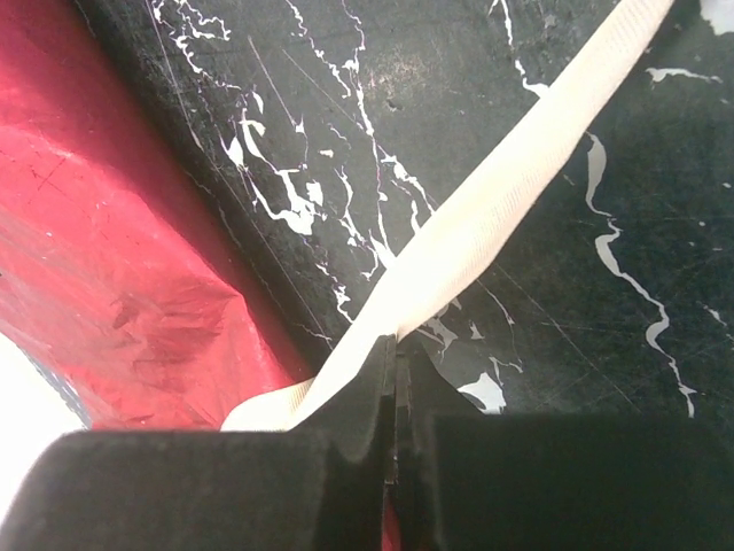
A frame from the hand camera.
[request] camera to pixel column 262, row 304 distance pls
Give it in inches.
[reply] Estimated at 7.4 in.
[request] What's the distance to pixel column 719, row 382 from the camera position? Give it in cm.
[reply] Roughly 10.4 cm.
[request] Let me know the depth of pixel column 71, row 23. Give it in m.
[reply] 0.160 m.
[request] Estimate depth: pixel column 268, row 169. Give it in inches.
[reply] Estimated at 6.3 in.
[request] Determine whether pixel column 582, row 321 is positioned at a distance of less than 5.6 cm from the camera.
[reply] no
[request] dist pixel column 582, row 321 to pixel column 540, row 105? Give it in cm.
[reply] Looks like 5.3 cm.
